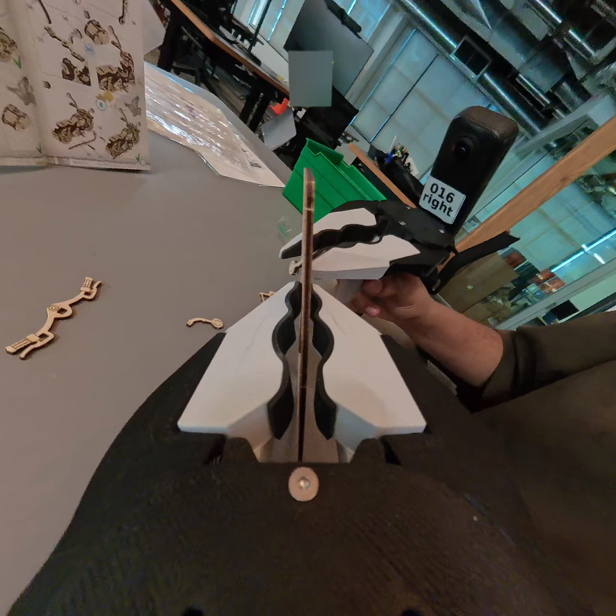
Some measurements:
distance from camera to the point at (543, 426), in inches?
9.6 inches

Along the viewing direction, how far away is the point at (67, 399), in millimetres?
128 millimetres

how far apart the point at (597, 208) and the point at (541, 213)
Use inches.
28.3 inches

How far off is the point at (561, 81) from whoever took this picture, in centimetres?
332.2 centimetres

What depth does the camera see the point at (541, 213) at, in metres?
4.613 metres

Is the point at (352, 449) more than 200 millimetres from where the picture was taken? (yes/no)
No

